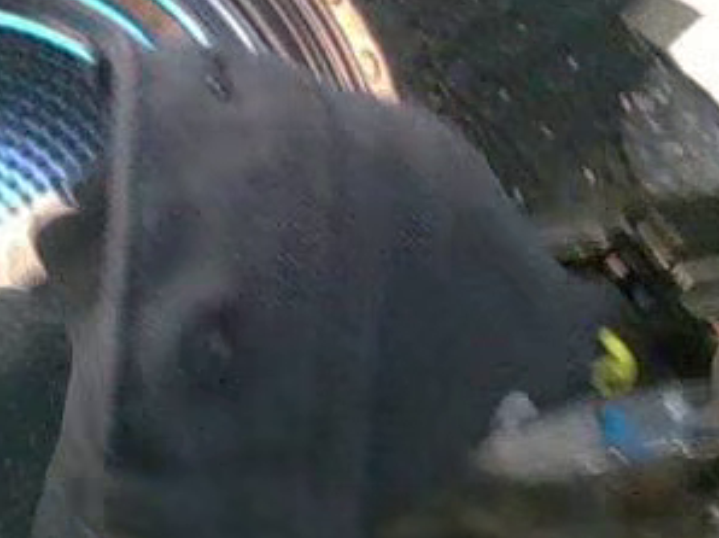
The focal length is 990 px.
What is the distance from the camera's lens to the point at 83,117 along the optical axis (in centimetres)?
67.2

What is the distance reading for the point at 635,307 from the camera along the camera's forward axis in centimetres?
18.4

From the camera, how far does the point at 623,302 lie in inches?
7.25

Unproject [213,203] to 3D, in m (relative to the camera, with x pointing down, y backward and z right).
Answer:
(-0.008, -0.127, -0.019)

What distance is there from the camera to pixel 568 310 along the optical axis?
173mm

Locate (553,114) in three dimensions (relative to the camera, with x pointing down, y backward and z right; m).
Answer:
(-0.089, -0.565, 0.112)

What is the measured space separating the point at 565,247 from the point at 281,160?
0.072m

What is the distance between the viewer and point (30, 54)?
65.7 centimetres

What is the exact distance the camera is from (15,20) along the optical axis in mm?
651

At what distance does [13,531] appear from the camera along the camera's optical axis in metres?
0.079

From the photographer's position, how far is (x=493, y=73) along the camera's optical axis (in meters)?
0.594

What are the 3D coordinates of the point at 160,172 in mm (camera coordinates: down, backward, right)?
(-12, -124, -26)

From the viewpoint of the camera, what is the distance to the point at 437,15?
60.2 centimetres
